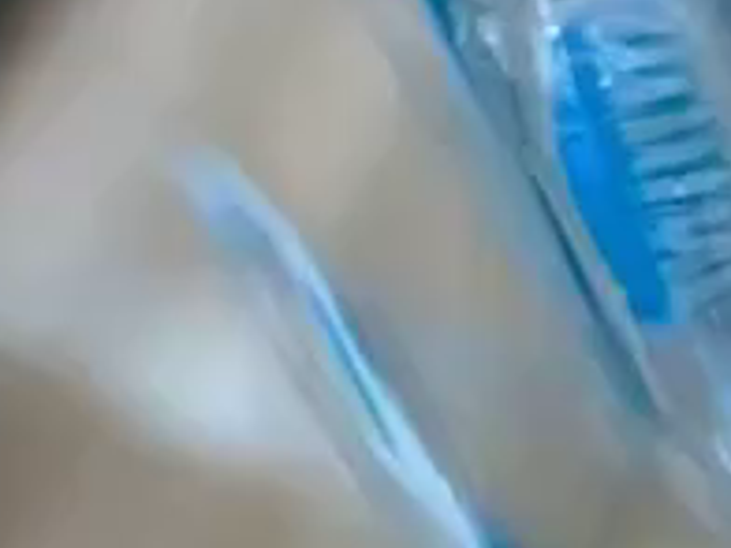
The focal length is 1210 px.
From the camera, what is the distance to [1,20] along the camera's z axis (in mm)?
513

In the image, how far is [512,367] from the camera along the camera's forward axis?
0.286m

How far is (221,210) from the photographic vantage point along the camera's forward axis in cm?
38.0

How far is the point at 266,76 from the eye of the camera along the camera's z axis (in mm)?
400

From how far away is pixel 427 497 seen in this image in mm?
282

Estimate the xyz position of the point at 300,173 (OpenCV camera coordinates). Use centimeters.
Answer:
(-1.6, -2.8, 36.8)

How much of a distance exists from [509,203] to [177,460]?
0.111 meters

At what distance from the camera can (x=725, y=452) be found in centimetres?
23.9

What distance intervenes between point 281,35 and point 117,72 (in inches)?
2.76

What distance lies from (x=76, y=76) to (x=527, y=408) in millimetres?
247

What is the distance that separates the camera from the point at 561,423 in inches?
10.61

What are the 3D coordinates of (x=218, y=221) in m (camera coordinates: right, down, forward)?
(-0.040, -0.014, 0.378)

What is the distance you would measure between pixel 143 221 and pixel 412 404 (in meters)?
0.134

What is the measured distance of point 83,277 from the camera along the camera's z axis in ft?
1.321

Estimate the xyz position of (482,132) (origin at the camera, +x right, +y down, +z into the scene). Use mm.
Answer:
(32, -38, 332)

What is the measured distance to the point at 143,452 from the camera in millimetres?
347
